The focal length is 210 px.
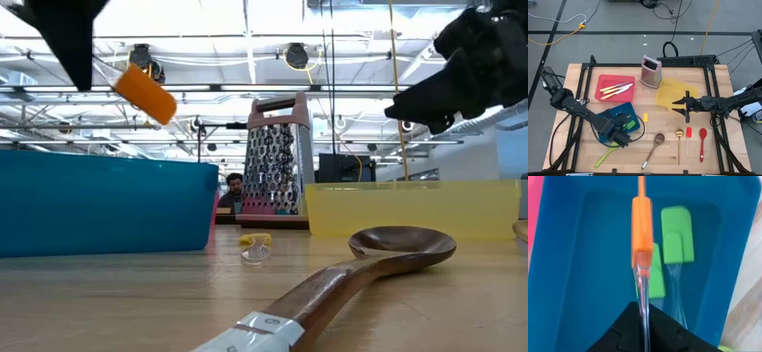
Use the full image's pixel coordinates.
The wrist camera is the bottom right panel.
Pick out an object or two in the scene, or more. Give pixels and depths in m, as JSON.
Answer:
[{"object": "blue rectangular bin", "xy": [565, 238], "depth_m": 0.236}, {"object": "orange-bladed spatula", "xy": [642, 231], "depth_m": 0.095}]

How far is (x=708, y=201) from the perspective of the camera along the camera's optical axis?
23.1 centimetres

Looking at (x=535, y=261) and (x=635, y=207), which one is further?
(x=535, y=261)

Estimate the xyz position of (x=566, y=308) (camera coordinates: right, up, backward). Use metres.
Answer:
(-0.101, -0.057, -0.252)

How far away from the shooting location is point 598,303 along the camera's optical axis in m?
0.25

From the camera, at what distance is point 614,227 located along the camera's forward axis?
0.807 feet

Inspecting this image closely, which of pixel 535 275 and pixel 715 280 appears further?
pixel 715 280

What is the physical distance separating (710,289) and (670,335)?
6.79 inches

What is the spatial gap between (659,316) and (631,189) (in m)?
0.19

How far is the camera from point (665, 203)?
23.8cm

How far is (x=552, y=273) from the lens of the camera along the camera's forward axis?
224mm

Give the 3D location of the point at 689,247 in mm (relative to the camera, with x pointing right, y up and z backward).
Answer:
(47, 17, -230)

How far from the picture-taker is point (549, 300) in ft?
0.75

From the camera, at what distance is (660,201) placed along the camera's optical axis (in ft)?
0.78

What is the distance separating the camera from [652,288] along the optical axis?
0.755 ft

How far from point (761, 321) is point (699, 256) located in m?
0.09

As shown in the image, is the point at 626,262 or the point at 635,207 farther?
the point at 626,262

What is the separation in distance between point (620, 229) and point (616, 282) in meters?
0.06
